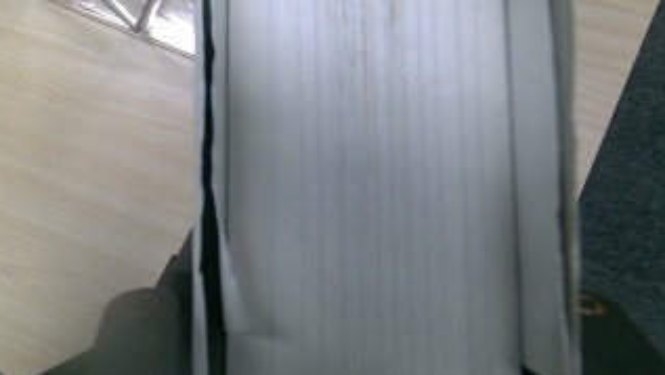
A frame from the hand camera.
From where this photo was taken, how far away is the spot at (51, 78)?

Somewhere near 28.7 cm.

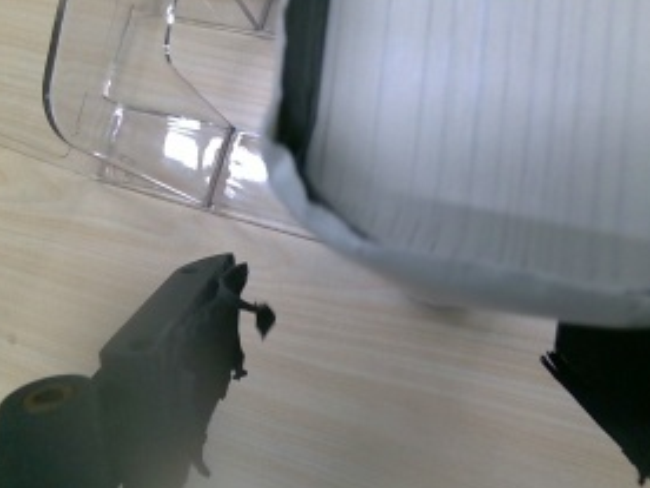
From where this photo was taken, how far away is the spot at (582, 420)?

Somewhere near 22.6 cm.

